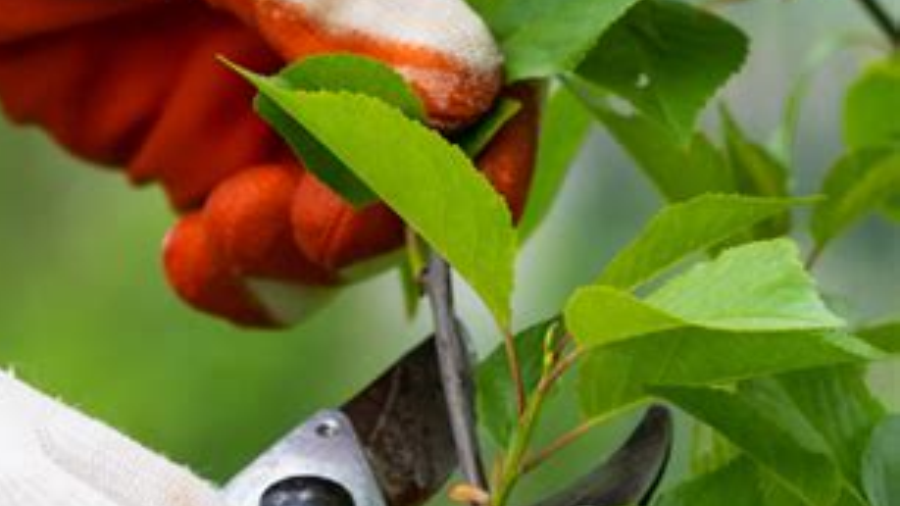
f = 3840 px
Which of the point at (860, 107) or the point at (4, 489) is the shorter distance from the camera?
The point at (4, 489)

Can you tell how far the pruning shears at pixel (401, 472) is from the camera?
25in

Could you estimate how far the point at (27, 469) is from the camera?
23in

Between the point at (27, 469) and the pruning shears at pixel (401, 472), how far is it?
3in

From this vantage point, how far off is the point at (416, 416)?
25in

